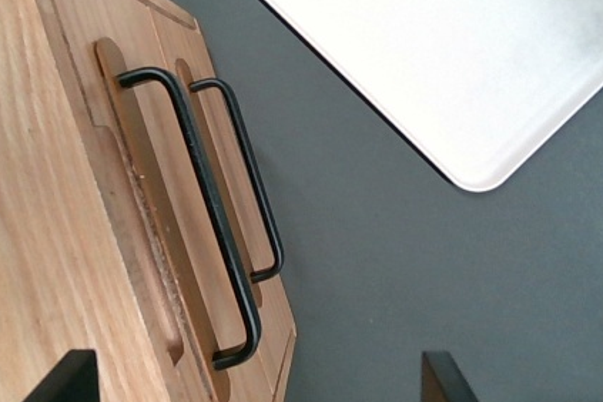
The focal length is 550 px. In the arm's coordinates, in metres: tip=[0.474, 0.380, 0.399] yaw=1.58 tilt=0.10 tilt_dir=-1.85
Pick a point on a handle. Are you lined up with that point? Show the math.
Handle: at (225, 358)
Spot straight below the gripper: (318, 184)
Offset right in the picture ≈ -0.039 m
Offset up in the picture ≈ -0.060 m
Picture right, in the arm's axes = (cos(yaw), sin(yaw)) = (cos(1.58), sin(1.58)) = (-0.009, 1.000)
Picture up, in the arm's axes = (-sin(yaw), cos(yaw)) = (-1.000, -0.009)
Move = offset right · picture right + offset up · picture up = -0.039 · (-0.009, 1.000) + (-0.060) · (-1.000, -0.009) = (0.060, -0.038) m
Target = tip + move = (0.474, 0.380) + (0.060, -0.038) = (0.534, 0.342) m
Length of the move = √(0.060² + (-0.038)²) = 0.071 m
Lined up (within 0.02 m)? 0.071 ≥ 0.02, so no
